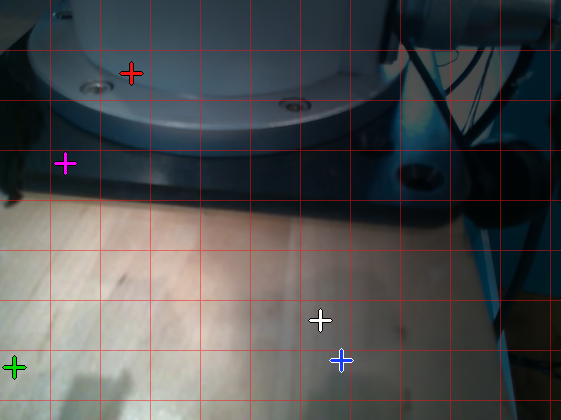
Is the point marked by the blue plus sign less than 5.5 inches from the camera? Yes.
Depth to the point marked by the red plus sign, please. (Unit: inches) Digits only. 5.6
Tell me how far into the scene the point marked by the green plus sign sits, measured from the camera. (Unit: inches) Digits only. 3.9
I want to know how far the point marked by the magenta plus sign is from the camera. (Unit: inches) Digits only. 5.5
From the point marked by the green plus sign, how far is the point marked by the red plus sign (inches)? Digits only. 3.1
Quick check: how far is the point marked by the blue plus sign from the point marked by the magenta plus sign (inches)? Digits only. 3.4
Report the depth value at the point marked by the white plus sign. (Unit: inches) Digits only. 4.3
